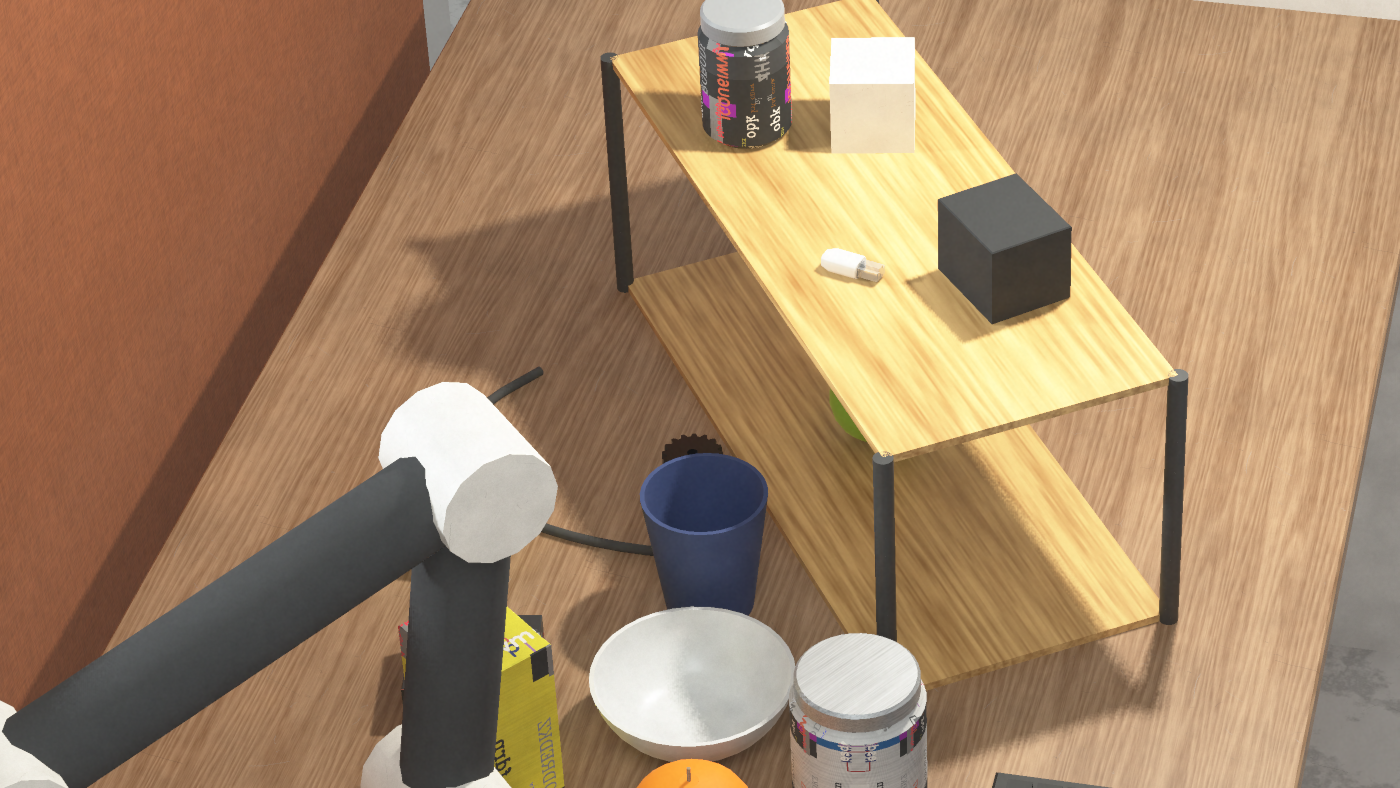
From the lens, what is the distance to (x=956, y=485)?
2657mm

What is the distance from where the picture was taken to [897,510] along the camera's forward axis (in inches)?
103.87

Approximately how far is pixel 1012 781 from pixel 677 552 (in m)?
0.273

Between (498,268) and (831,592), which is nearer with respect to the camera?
(831,592)

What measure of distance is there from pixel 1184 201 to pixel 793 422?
40.2 centimetres

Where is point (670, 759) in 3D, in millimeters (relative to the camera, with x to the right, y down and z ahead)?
(-19, 232, 2426)

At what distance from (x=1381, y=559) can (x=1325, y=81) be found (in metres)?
0.586

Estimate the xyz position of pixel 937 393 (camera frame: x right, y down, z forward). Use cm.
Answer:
(15.0, 0.0, 241.6)

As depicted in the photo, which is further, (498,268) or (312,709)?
(498,268)

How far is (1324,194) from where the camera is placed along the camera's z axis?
2921mm

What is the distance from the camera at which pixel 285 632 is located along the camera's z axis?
2.118m

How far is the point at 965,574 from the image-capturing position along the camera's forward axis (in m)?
2.582

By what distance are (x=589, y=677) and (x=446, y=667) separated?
258 mm

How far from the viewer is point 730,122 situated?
2.623 metres

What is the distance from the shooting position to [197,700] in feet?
6.914

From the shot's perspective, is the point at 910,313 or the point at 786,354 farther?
the point at 786,354

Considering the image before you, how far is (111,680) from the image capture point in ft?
6.861

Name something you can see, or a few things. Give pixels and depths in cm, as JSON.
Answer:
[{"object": "block", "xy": [872, 95], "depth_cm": 260.1}, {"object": "jar", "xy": [744, 71], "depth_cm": 259.5}]
